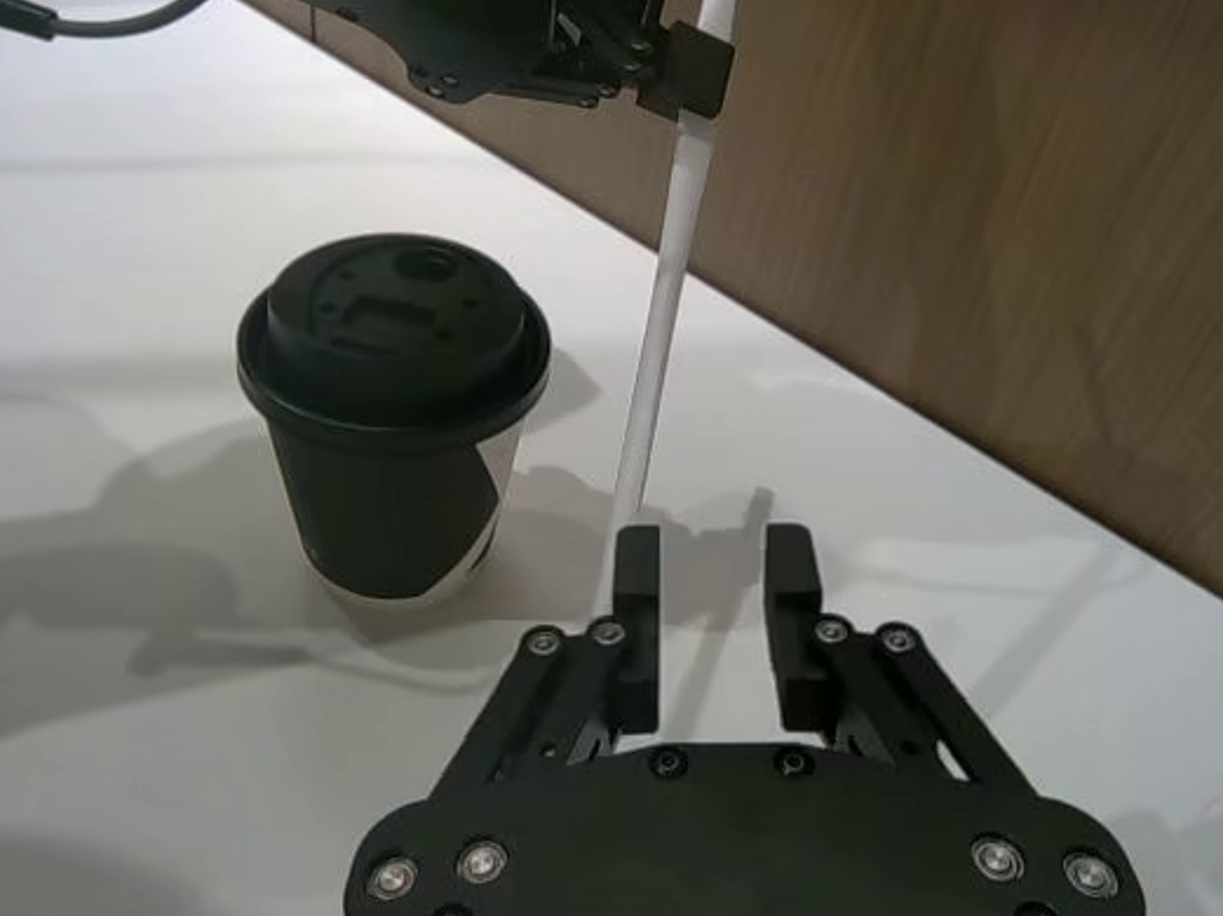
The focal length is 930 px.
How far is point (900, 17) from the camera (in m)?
0.376
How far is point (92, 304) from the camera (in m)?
0.403
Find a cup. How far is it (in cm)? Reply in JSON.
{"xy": [393, 351], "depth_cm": 24.8}
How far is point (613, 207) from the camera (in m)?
0.529
